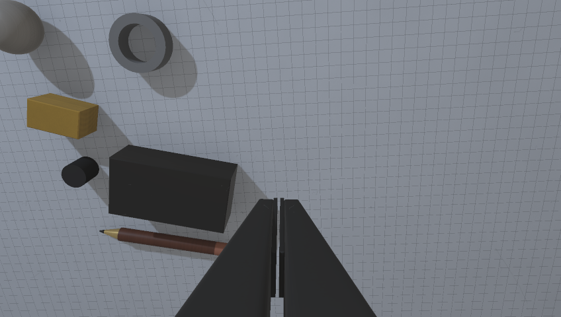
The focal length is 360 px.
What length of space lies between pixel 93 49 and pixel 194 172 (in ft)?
0.471

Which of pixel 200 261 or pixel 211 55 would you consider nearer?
pixel 211 55

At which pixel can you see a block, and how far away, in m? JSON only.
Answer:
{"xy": [171, 188], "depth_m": 0.318}

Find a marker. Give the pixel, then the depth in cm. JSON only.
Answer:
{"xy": [166, 240], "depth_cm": 36.8}

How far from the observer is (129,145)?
34.6 cm

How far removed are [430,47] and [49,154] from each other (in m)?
0.375

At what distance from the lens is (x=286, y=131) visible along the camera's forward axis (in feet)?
1.107

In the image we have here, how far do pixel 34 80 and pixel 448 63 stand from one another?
0.376 meters

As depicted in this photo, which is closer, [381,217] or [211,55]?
[211,55]

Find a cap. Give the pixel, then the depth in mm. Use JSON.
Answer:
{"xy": [80, 172], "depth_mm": 334}

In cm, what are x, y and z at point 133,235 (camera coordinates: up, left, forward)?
(-8.0, 15.2, 36.8)

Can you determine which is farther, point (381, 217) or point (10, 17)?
point (381, 217)

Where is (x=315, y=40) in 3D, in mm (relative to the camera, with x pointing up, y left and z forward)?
(103, -30, 310)

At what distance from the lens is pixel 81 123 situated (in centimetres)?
31.4

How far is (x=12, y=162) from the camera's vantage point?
0.360m

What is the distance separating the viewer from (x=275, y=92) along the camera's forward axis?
326 millimetres

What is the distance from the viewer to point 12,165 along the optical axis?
1.186 ft

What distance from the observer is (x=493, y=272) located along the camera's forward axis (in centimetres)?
37.9

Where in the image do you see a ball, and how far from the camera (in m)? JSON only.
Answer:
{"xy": [19, 28], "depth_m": 0.282}

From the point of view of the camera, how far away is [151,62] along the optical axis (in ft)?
0.995

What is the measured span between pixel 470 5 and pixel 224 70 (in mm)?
215
